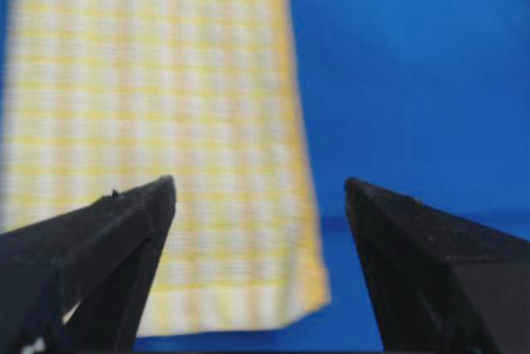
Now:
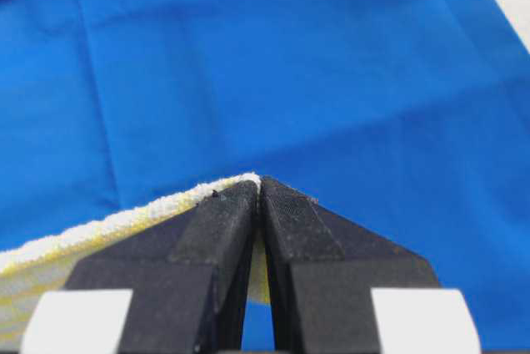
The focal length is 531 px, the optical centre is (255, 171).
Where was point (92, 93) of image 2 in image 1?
out of view
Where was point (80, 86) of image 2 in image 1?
out of view
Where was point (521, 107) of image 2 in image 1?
out of view
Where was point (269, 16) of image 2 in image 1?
out of view
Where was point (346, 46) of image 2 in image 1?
out of view
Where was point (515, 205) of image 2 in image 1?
out of view
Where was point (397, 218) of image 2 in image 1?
out of view
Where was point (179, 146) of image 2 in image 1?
out of view
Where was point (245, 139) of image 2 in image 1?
out of view
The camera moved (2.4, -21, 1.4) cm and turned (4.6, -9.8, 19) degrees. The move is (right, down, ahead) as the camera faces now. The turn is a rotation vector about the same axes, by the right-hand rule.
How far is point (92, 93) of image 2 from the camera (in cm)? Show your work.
Same point in image 1: out of view, so can't triangulate
Depth by eye ~ 37.9 cm
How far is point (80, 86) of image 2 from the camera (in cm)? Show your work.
Same point in image 1: out of view, so can't triangulate
Depth by eye ~ 38.2 cm
